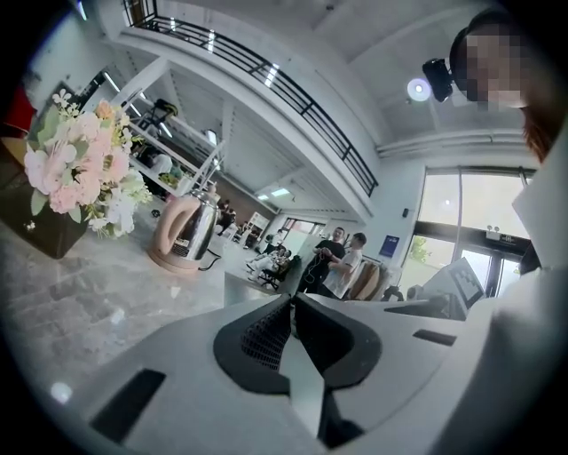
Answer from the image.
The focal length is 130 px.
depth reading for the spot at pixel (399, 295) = 5.3 ft.
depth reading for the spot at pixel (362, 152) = 10.2 ft.
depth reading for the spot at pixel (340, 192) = 8.4 ft.
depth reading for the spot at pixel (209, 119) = 8.8 ft.
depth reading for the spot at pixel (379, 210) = 9.7 ft.
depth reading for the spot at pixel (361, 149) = 10.1 ft.
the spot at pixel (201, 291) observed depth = 0.9 ft.
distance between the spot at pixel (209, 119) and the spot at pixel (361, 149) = 13.5 ft.
